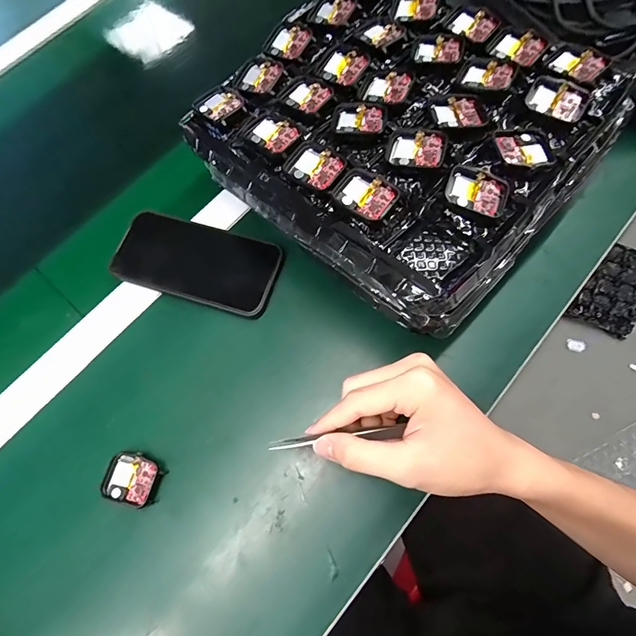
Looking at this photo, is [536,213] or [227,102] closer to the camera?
[536,213]

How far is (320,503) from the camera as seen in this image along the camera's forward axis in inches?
12.18

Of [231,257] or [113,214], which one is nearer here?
[231,257]

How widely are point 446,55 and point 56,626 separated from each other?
55.2cm

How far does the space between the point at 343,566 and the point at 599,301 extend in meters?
1.057

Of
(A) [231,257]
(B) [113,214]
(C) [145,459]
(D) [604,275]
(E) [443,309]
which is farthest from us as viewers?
(D) [604,275]

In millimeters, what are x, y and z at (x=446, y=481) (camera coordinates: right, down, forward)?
(82, 104, 250)

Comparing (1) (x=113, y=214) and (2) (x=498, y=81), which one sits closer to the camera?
(2) (x=498, y=81)

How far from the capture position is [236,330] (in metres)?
0.356

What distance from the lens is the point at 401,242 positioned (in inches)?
11.01

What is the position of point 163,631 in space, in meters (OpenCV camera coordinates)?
(-0.115, 0.233, 0.292)

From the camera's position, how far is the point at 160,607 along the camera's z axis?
0.977ft

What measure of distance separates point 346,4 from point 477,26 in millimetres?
122

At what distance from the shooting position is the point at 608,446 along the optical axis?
917 mm

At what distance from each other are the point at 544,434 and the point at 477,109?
0.889 m

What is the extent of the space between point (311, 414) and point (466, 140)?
0.815 feet

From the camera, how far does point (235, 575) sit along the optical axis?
0.969 ft

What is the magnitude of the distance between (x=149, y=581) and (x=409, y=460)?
22.6 centimetres

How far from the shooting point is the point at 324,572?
0.957 ft

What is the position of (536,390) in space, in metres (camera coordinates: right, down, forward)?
(0.551, 0.183, 0.991)

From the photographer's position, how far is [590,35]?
1.194ft

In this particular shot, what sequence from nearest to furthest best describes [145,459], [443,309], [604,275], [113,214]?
[443,309] → [145,459] → [113,214] → [604,275]

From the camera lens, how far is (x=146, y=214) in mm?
403
